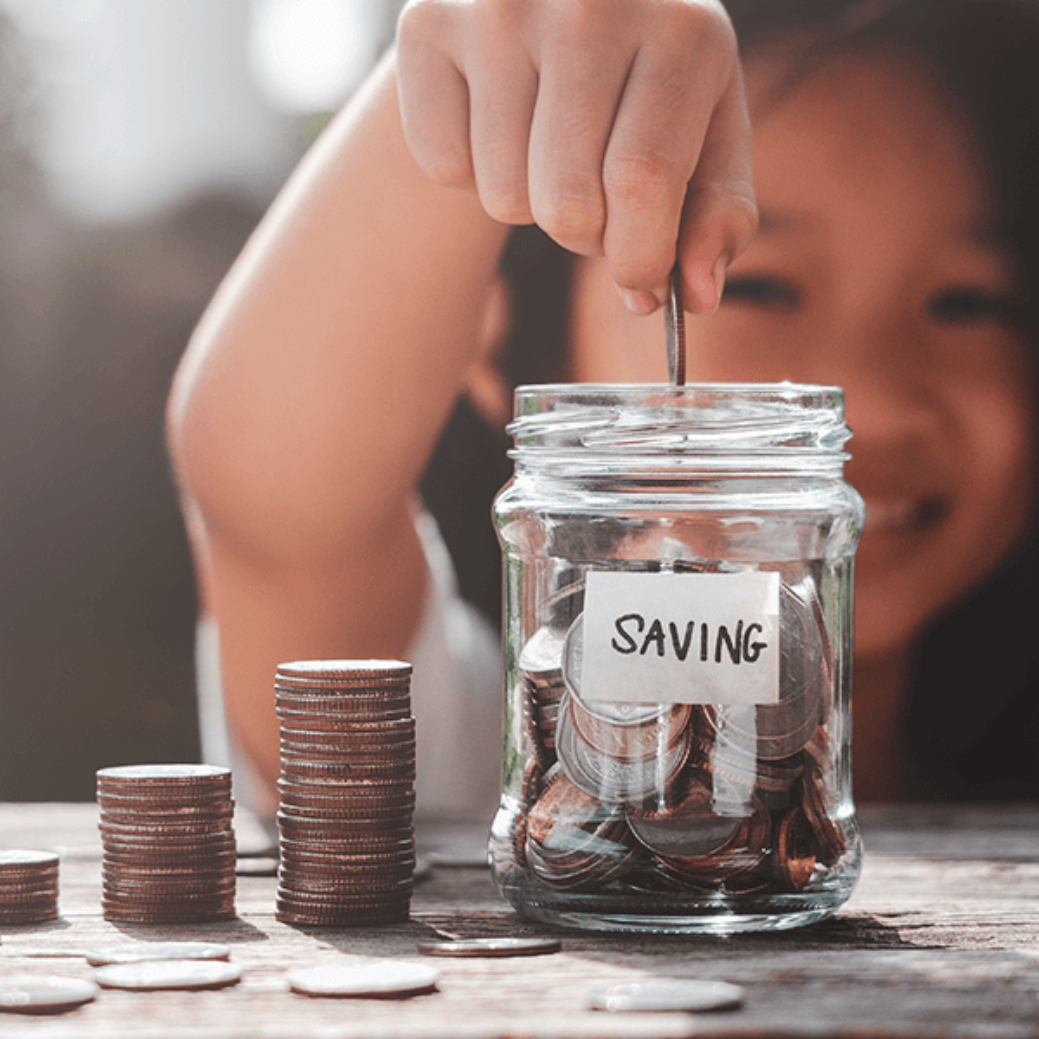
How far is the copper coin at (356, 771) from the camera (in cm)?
46.8
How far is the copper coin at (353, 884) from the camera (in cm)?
47.0
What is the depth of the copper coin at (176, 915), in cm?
47.9
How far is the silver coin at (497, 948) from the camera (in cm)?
44.4
